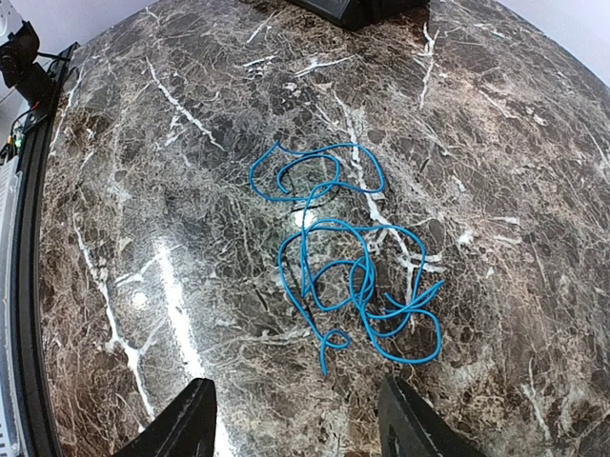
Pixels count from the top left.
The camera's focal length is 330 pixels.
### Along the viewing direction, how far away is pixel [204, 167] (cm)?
Approximately 28.7 cm.

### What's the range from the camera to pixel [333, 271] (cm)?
22.4 cm, roughly.

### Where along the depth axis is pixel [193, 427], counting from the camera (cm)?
I'd estimate 7.3 cm.

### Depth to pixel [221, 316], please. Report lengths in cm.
Roughly 22.3 cm.

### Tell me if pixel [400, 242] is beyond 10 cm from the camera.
Yes.

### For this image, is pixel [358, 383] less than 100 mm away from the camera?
No.

